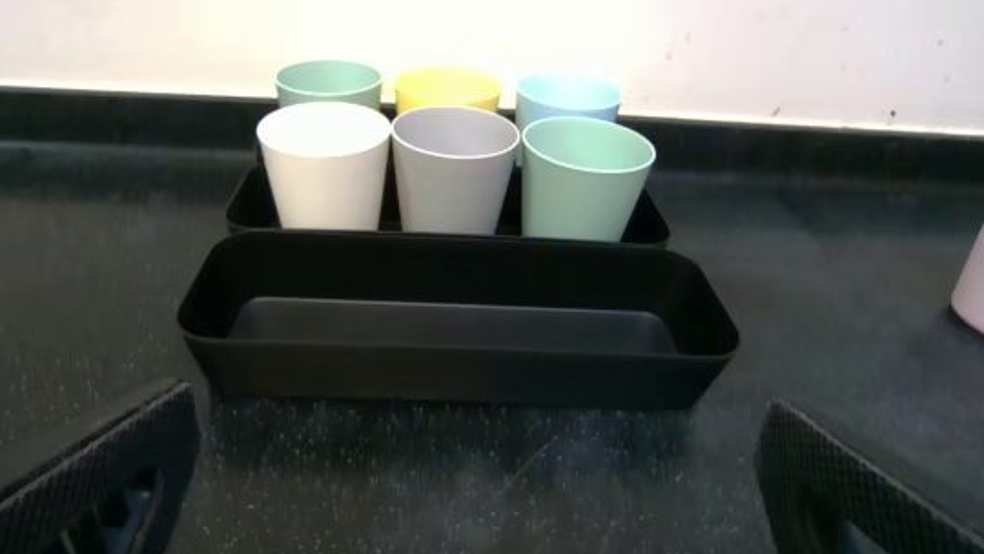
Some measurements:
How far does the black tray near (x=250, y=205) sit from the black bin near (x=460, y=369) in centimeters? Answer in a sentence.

It comes to 19.2 centimeters.

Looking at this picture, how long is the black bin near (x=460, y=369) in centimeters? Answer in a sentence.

I make the black bin near (x=460, y=369) about 26.5 centimeters.

